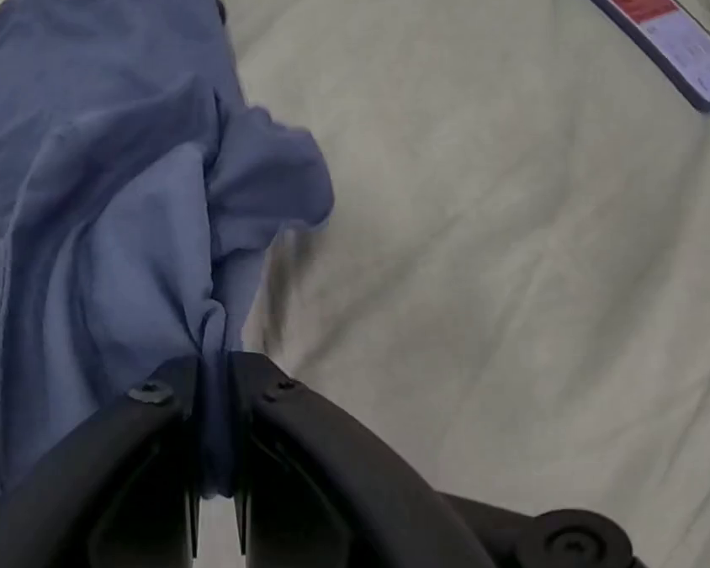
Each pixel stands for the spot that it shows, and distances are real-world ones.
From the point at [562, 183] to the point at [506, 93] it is 6.0 centimetres.
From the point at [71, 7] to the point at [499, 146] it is 27.1 centimetres.
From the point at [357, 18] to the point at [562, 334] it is 20.9 centimetres.
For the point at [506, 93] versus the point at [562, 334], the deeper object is the point at [506, 93].
